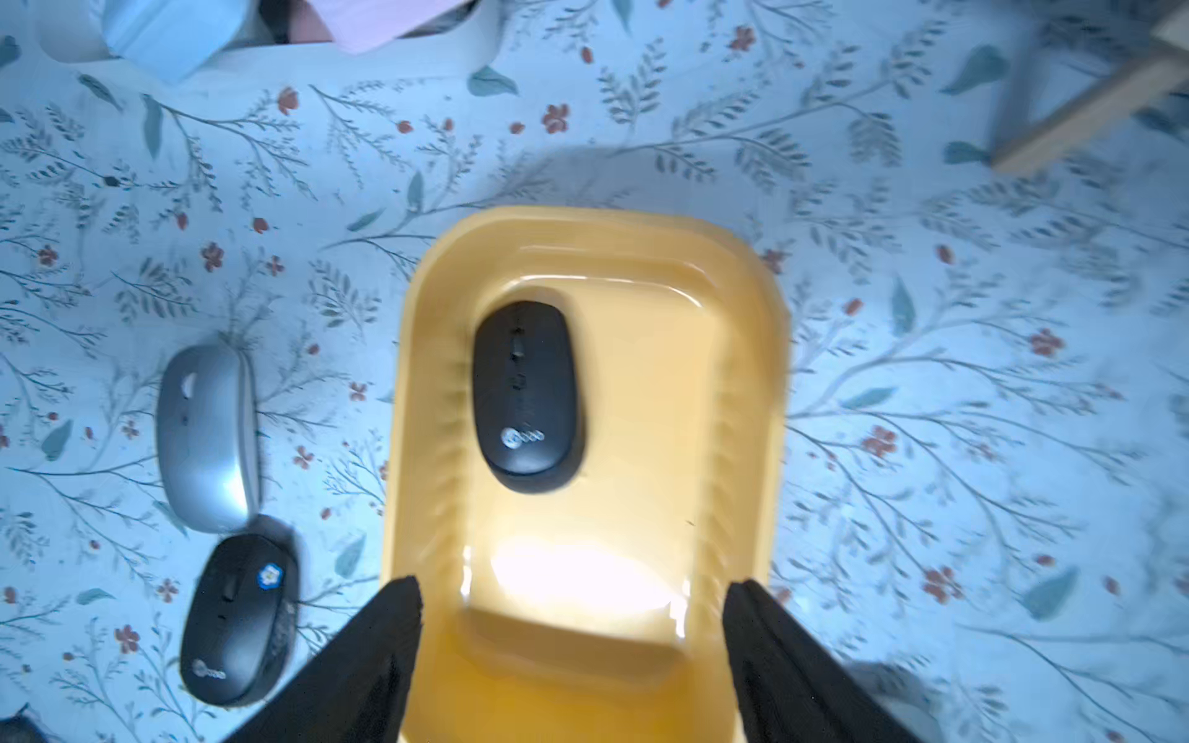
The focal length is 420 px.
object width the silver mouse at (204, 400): 57 millimetres.
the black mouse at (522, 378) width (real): 56 millimetres.
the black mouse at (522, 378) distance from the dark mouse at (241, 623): 220 millimetres.
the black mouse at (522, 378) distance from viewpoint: 218 millimetres.
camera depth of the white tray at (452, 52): 230 millimetres.
